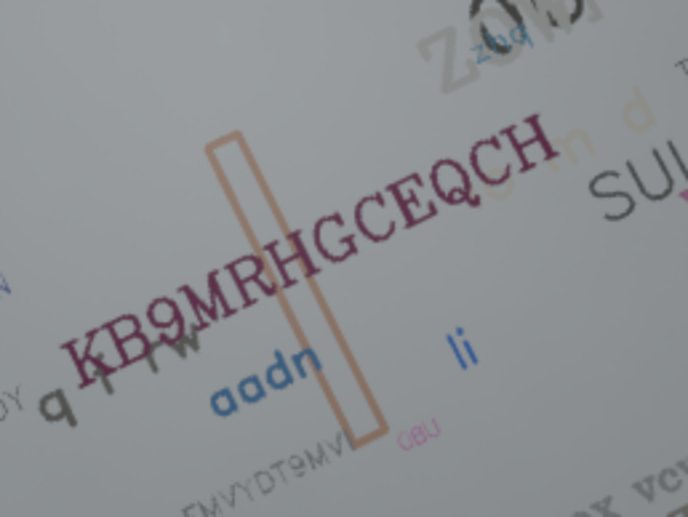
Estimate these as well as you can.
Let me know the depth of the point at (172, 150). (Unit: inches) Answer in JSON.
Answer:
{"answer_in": 8.0}
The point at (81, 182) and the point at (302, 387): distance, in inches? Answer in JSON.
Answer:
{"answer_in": 1.9}
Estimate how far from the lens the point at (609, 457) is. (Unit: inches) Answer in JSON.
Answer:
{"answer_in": 8.2}
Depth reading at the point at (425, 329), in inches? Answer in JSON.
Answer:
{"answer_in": 8.1}
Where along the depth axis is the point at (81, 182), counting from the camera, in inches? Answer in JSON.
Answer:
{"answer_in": 7.9}
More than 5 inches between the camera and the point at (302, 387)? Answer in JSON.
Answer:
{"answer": true}
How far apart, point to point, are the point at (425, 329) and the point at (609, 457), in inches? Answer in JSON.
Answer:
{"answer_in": 1.4}
